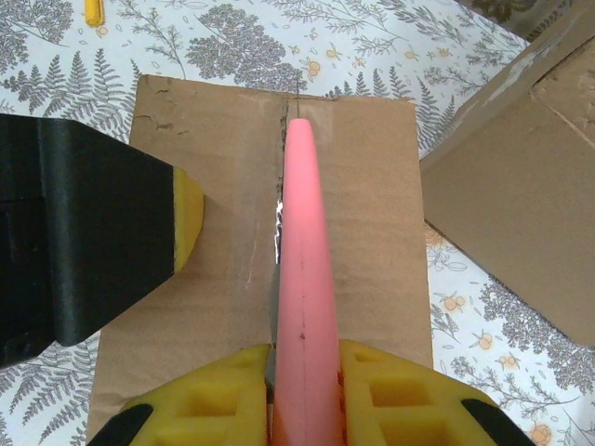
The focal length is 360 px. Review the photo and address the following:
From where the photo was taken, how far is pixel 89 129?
0.297 ft

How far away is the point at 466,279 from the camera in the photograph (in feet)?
1.138

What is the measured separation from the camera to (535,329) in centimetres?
34.7

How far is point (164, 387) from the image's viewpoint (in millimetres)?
70

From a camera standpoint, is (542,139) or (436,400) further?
(542,139)

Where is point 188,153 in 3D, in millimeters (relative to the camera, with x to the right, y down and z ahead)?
(-49, -30, 158)

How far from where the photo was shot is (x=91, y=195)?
0.093m

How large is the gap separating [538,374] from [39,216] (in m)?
0.407

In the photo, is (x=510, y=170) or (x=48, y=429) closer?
(x=510, y=170)

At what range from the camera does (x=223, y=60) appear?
0.356 metres

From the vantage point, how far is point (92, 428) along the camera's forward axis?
5.10 inches

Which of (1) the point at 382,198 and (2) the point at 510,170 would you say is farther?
(2) the point at 510,170

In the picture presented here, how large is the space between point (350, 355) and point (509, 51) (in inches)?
18.56

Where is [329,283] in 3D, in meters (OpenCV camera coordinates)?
(0.007, 0.014, 0.084)

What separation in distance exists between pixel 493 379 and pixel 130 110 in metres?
0.413

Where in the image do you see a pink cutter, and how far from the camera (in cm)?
[302, 242], 8.7 cm

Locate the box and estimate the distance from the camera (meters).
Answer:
[372, 205], 0.169 meters

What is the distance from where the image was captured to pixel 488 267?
33.9 centimetres

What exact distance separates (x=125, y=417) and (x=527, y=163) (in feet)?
0.808
